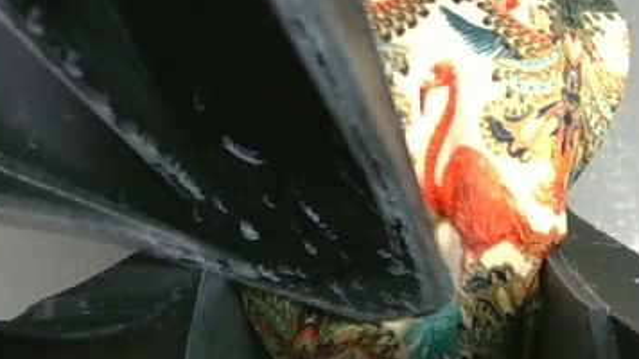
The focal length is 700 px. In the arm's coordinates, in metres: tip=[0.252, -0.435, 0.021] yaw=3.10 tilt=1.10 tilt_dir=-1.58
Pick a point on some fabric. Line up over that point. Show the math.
Fabric: at (507, 72)
Spot straight below the gripper: (390, 177)
Offset right in the image: about 0.020 m
Offset up in the image: about 0.008 m
Image right, in the arm's axes = (cos(yaw), sin(yaw)) = (cos(3.10), sin(3.10)) = (-0.999, 0.042)
Image up, in the arm's axes = (-sin(yaw), cos(yaw)) = (-0.042, -0.999)
Move = offset right * image right + offset up * image up = 0.020 * (-0.999, 0.042) + 0.008 * (-0.042, -0.999) = (-0.020, -0.007) m
New position = tip + move = (0.252, -0.435) + (-0.020, -0.007) = (0.232, -0.442) m
Distance to move = sqrt((-0.020)^2 + (-0.007)^2) = 0.021 m
Lined up to begin with (within 0.02 m)? 0.021 >= 0.02, so no
